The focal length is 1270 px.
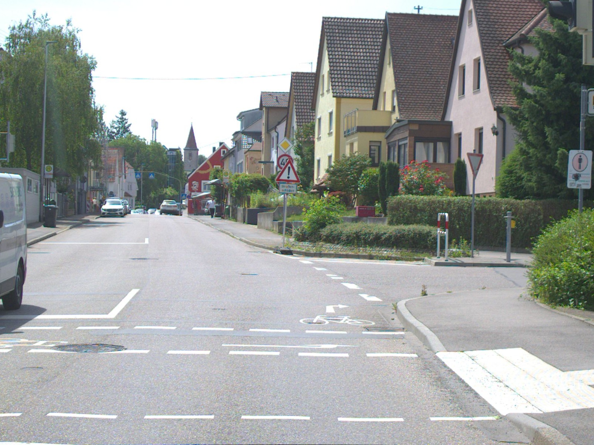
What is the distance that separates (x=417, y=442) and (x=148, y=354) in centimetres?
554

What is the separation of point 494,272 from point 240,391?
21.4m

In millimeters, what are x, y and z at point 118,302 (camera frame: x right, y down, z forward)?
(-2887, 1289, 20511)

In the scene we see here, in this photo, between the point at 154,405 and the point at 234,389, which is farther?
the point at 234,389

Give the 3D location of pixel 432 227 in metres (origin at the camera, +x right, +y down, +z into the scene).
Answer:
(4.56, 0.18, 43.00)

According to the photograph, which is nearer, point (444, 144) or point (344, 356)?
point (344, 356)

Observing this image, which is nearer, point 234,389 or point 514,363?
point 234,389

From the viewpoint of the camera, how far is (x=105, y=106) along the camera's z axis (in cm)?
7431

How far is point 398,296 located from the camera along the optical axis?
76.2 feet

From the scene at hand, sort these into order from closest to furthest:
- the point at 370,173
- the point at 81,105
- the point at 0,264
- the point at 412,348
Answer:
the point at 412,348 < the point at 0,264 < the point at 370,173 < the point at 81,105

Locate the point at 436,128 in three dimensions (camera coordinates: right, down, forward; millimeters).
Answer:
(5977, -4034, 54648)

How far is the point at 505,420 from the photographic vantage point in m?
9.30

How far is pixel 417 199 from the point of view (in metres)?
44.3

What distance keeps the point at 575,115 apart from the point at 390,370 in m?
25.7

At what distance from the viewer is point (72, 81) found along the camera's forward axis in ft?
235

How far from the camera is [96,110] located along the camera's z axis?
74.1 m

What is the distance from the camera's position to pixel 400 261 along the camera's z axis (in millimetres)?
36465

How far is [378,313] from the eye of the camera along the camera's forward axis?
1929 centimetres

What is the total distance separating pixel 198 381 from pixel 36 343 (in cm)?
363

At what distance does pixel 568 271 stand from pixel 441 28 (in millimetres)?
50998

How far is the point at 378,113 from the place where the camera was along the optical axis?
67790 mm

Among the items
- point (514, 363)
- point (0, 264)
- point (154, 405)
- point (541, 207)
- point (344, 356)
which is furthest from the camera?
point (541, 207)

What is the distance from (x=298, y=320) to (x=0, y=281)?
426 cm
